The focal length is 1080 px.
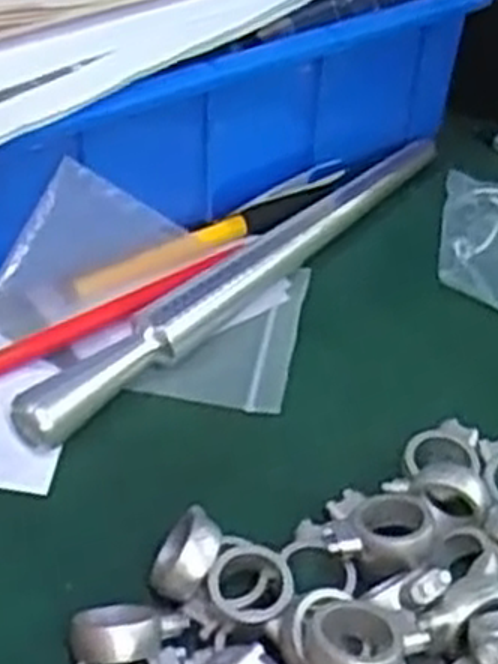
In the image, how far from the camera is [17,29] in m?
0.409

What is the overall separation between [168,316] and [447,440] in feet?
0.362

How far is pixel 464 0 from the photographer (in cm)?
45.0

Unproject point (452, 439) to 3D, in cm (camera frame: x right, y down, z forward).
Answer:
(7.1, 3.7, 38.4)

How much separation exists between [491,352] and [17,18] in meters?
0.224

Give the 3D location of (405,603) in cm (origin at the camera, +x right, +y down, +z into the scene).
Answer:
(4.5, 7.7, 32.0)

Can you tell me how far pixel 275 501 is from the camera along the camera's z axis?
0.363 m

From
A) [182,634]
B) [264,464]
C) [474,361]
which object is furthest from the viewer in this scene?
[474,361]

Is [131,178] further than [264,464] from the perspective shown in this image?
Yes

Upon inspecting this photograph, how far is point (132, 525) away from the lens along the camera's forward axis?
1.183ft

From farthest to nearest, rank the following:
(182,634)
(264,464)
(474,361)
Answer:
(474,361) > (264,464) > (182,634)

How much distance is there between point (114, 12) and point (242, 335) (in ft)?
0.450

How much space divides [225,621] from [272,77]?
0.696ft

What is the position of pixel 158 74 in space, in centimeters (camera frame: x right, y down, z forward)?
(-3.4, -9.6, 39.7)

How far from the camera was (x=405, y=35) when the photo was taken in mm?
452

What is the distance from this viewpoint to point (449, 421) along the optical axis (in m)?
0.390

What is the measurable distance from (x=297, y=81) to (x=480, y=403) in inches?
5.84

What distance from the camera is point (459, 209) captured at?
18.17 inches

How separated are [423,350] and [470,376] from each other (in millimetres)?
21

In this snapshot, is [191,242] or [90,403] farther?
[191,242]

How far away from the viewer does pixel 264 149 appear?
18.01 inches

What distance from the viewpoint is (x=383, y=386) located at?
0.404m

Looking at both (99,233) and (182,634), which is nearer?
(182,634)
